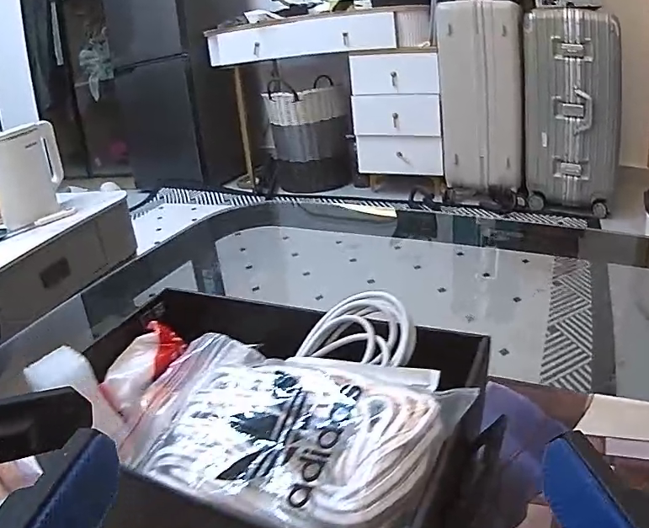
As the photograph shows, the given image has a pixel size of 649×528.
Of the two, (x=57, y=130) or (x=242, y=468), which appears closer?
(x=242, y=468)

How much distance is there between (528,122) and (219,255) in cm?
148.3

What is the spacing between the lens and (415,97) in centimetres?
183.5

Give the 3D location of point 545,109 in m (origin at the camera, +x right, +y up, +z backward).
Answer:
(0.758, 0.542, -1.614)

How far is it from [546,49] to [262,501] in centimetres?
176.5

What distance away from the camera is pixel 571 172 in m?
1.650

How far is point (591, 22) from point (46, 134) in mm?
1638

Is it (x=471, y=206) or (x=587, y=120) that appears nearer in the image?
(x=587, y=120)

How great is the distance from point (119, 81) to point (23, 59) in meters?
0.925

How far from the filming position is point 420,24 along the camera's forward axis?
1.737 metres

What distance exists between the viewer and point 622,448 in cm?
22.8

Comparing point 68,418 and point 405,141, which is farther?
point 405,141

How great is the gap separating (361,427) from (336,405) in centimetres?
1.3

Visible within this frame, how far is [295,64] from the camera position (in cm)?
244.2

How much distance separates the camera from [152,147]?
2415mm

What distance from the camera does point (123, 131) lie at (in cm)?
255.0

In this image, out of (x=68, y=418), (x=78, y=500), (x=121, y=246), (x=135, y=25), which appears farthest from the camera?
(x=135, y=25)

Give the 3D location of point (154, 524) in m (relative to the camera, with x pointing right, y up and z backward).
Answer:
(-0.063, -0.094, -0.164)

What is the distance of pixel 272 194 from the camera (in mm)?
2216

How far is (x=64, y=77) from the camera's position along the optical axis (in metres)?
2.587

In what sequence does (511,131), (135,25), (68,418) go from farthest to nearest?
(135,25), (511,131), (68,418)

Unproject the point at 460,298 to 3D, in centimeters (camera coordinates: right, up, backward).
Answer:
(11.6, -2.9, -42.8)

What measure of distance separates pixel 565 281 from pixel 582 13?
147.1cm
